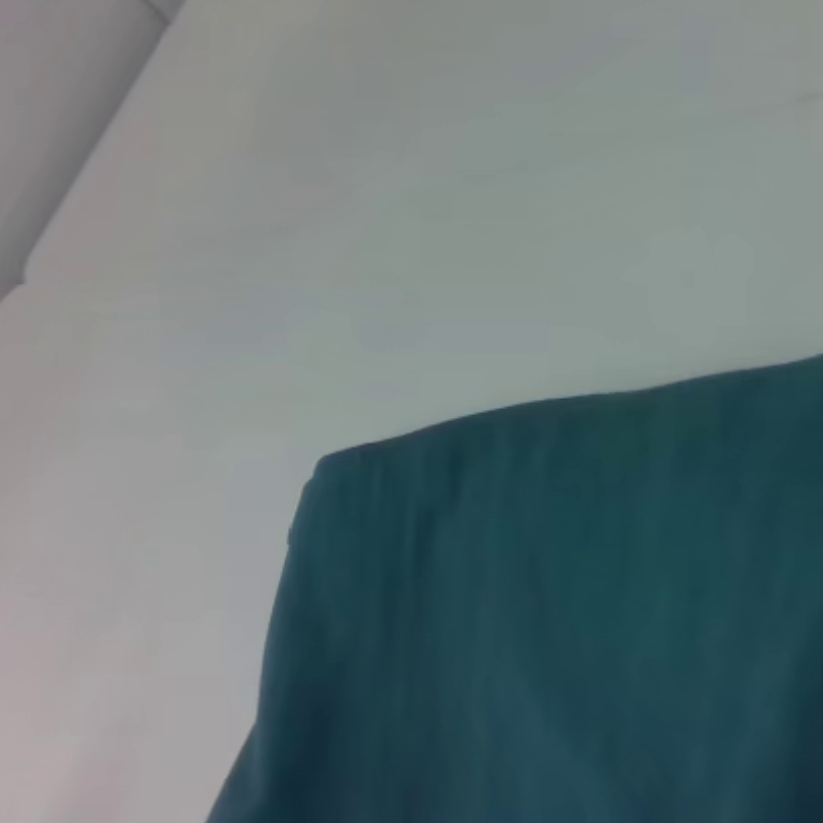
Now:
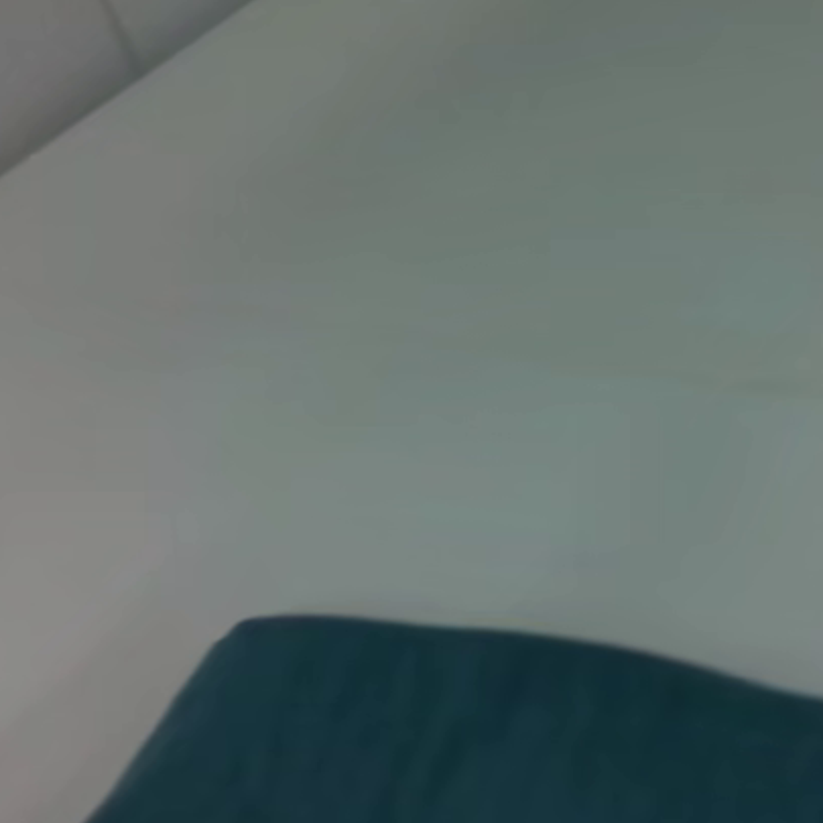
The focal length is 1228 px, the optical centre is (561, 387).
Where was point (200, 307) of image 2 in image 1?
[296, 220]
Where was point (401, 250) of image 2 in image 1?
[454, 97]
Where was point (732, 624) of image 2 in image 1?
out of view
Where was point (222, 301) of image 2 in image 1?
[313, 207]
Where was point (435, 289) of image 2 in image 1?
[496, 121]
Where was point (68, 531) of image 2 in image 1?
[256, 456]
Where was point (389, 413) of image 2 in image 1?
[491, 254]
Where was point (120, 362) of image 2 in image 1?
[247, 294]
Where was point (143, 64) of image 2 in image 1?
[168, 11]
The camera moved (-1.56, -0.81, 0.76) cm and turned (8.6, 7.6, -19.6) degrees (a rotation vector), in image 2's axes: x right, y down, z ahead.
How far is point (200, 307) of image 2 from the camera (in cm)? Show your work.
In image 1: (296, 220)
Lens distortion: small
With the camera's turn undone = (296, 220) rotated by (-8.6, -7.6, 19.6) degrees = (170, 291)
Disparity in x = 170 - 200 = -30 px
Pixels from centre = 170 - 561 = -391 px
Depth = (focal length · move right - pixels from centre · move ahead) / disparity = (1228 · (-1.56) - (-391) · 0.76) / (-30) = (-1915.68 - (-297.16)) / (-30) = -1618.52 / (-30) = 54.0 cm
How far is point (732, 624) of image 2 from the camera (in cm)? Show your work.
In image 1: out of view, so can't triangulate
Depth by eye ≈ 31.3 cm
